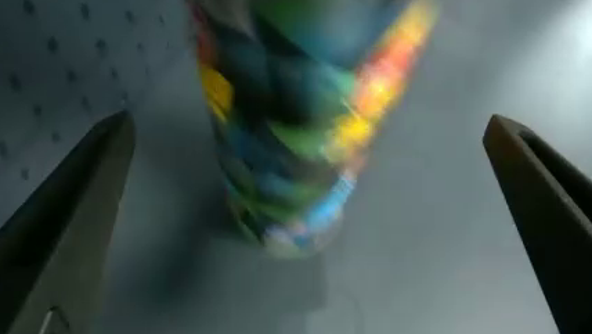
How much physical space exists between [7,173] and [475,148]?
0.28 m

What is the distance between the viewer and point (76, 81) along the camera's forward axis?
253 mm

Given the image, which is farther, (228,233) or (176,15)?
(176,15)

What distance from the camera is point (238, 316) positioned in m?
0.25

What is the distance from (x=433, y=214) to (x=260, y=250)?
0.11 meters

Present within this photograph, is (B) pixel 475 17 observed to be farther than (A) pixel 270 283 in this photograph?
Yes

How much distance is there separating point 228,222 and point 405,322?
114 millimetres

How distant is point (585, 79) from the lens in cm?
33.1

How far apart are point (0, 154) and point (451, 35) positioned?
1.030 ft

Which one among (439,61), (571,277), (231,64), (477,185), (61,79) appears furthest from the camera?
(439,61)

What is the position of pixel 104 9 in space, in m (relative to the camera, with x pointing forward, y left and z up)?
(0.250, 0.110, 0.090)

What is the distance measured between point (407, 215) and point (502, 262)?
0.191 ft

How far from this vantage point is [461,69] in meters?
0.33

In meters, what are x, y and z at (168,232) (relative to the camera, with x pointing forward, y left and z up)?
(0.269, 0.077, -0.039)

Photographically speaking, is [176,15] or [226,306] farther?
[176,15]

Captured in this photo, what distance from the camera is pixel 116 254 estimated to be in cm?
26.2

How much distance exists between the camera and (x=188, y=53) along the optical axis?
33.9 cm

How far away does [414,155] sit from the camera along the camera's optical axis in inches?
11.73

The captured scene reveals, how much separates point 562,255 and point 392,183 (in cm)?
19.0

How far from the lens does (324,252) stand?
26.7 centimetres

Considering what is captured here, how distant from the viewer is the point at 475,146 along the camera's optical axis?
30.2cm

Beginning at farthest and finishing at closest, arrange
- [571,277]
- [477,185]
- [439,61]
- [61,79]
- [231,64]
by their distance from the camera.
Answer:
[439,61], [477,185], [61,79], [231,64], [571,277]

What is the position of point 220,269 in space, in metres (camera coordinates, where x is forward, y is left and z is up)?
(0.260, 0.044, -0.059)
